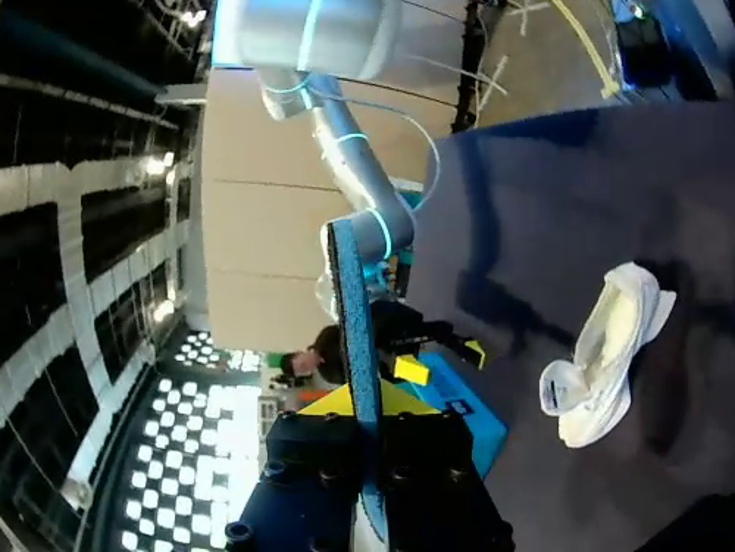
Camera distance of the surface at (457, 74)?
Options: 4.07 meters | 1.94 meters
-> 1.94 meters
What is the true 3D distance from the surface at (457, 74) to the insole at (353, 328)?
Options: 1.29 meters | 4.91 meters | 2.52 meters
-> 2.52 meters
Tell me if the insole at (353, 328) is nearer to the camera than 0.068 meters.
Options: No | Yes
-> No
